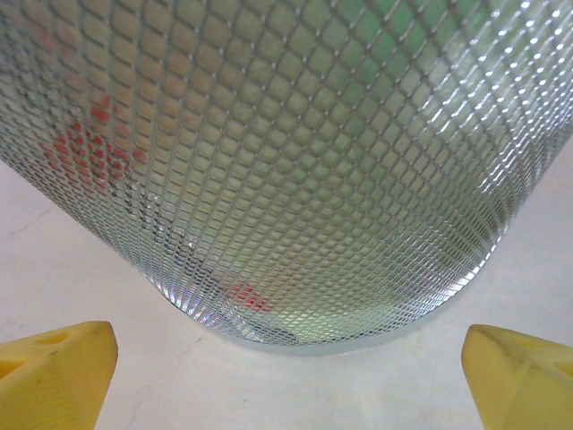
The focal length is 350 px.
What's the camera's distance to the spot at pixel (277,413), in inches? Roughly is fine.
Looks like 6 inches.

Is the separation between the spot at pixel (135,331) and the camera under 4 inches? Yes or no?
no

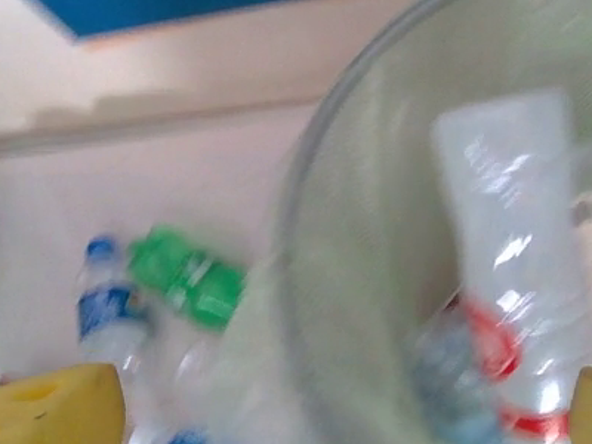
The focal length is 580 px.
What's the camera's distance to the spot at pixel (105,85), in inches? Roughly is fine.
Looks like 26 inches.

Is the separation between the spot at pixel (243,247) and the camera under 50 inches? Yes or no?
yes

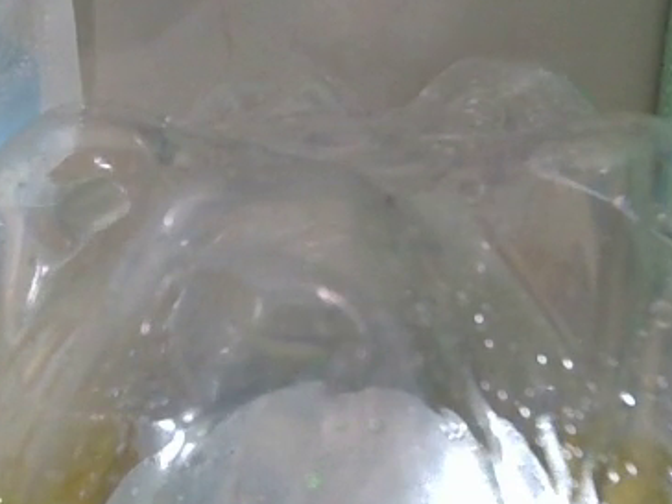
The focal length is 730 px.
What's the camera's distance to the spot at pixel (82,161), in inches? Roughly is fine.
Looks like 3 inches.

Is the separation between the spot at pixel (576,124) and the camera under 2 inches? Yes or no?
no

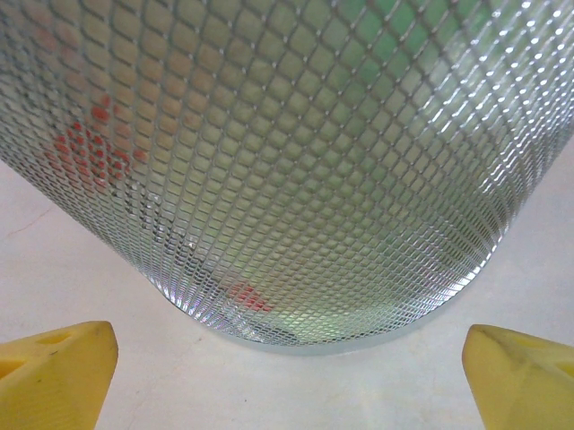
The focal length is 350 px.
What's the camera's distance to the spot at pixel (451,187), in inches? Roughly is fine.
Looks like 3 inches.

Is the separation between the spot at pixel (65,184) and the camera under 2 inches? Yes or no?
no

